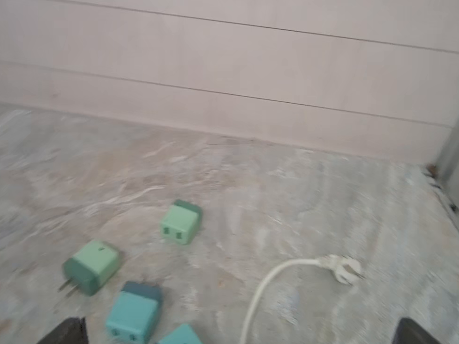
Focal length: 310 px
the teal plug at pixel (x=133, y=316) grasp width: 45 mm
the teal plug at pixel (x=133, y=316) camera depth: 303 mm
